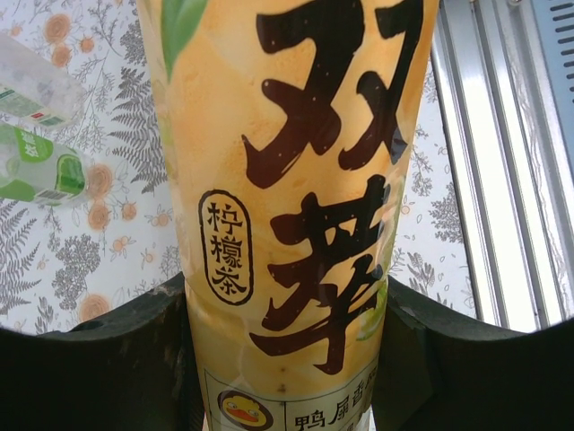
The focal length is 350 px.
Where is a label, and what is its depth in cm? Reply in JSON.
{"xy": [238, 410], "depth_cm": 8.8}
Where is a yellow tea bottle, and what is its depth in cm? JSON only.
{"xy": [288, 99], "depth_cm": 5.3}
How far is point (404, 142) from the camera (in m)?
0.068
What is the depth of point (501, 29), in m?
0.319
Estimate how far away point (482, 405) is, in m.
0.052
